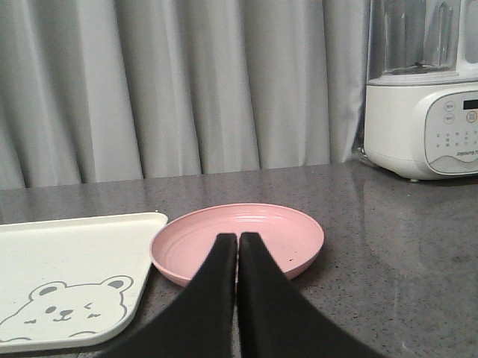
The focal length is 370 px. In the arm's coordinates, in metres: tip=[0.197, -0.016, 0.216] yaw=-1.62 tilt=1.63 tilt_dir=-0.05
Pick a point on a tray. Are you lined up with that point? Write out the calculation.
Tray: pixel (73, 276)
Where the gripper would land, going straight down: below the picture
Offset right in the picture ≈ -0.191 m
Offset up in the picture ≈ 0.251 m
Picture right, in the arm's axes = (cos(yaw), sin(yaw)) = (cos(-1.62), sin(-1.62)) = (-0.049, -0.999)
Picture up, in the arm's axes = (-sin(yaw), cos(yaw)) = (0.999, -0.049)
Move = offset right · picture right + offset up · picture up = -0.191 · (-0.049, -0.999) + 0.251 · (0.999, -0.049) = (0.260, 0.179) m
Target = tip + move = (0.197, -0.016) + (0.260, 0.179) = (0.457, 0.163) m
Length of the move = √(0.260² + 0.179²) = 0.316 m
Lined up (within 0.02 m)? 0.316 ≥ 0.02, so no
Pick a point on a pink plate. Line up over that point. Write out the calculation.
Pink plate: pixel (293, 236)
Where the gripper would land, going straight down: below the picture
Offset right in the picture ≈ 0.059 m
Offset up in the picture ≈ 0.299 m
Picture right, in the arm's axes = (cos(yaw), sin(yaw)) = (cos(-1.62), sin(-1.62)) = (-0.049, -0.999)
Picture up, in the arm's axes = (-sin(yaw), cos(yaw)) = (0.999, -0.049)
Move = offset right · picture right + offset up · picture up = 0.059 · (-0.049, -0.999) + 0.299 · (0.999, -0.049) = (0.296, -0.074) m
Target = tip + move = (0.197, -0.016) + (0.296, -0.074) = (0.493, -0.090) m
Length of the move = √(0.296² + (-0.074)²) = 0.305 m
Lined up before the move (within 0.02 m)? 0.305 ≥ 0.02, so no
